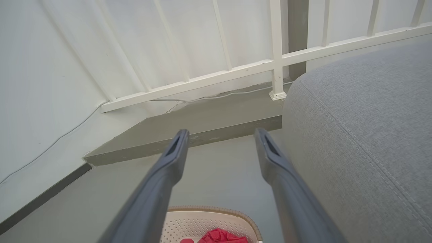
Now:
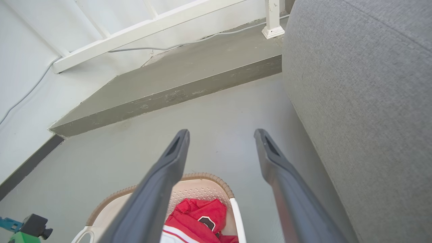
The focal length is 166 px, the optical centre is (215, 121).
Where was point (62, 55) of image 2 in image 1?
[110, 100]
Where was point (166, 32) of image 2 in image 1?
[192, 88]
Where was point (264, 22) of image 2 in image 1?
[271, 86]
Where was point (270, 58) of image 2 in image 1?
[275, 116]
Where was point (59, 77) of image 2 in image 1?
[102, 115]
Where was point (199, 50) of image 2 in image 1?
[217, 104]
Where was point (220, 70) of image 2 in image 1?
[234, 122]
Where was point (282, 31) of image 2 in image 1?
[285, 95]
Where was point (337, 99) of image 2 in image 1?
[313, 158]
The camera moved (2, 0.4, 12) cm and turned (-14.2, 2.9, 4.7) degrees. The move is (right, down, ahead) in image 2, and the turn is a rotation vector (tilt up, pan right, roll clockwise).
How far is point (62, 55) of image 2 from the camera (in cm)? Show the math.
In image 1: (110, 100)
Lens distortion: too large to triangulate
Depth ≈ 60.7 cm
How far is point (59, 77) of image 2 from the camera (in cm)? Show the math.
In image 1: (102, 115)
Lens distortion: too large to triangulate
Depth ≈ 64.8 cm
